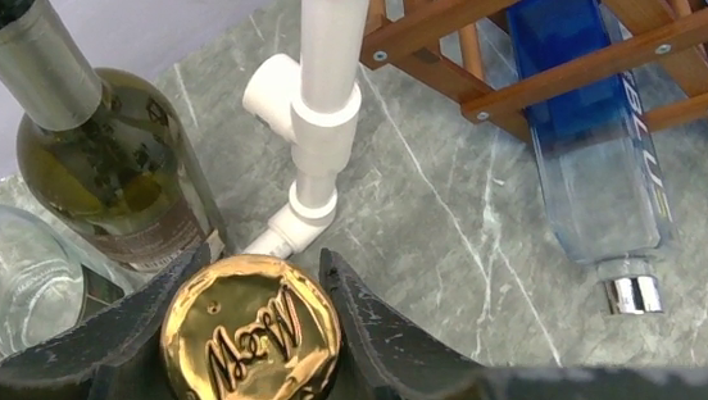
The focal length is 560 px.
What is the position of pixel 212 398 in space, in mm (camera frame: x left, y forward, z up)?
(24, 91, -33)

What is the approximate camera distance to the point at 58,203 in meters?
0.23

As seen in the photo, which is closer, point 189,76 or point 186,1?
point 186,1

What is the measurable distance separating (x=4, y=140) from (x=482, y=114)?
0.35 meters

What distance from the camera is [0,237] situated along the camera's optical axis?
253 mm

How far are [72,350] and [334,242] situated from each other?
1.153ft

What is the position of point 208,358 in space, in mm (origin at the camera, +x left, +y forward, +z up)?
(25, 93, -27)

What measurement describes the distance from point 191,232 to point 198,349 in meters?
0.22

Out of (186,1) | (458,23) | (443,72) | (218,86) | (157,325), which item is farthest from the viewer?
(218,86)

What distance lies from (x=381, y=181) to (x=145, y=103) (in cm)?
24.1

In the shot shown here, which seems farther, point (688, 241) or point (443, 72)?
point (688, 241)

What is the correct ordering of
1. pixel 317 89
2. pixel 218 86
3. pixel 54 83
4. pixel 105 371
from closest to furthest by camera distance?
pixel 105 371 < pixel 54 83 < pixel 317 89 < pixel 218 86

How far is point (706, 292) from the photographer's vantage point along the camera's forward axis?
0.44 m

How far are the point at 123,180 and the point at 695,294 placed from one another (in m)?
0.41

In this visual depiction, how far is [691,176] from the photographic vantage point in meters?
0.47

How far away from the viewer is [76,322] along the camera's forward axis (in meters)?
0.28

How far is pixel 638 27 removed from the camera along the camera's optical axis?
0.31 meters

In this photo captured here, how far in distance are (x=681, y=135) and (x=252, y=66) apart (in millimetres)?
361

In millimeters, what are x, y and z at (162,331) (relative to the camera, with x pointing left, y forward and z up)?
(33, 92, -22)

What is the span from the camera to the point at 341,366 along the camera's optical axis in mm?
98

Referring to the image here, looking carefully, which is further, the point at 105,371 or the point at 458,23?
the point at 458,23

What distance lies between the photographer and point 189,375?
0.09 metres

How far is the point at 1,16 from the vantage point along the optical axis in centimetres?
14.2
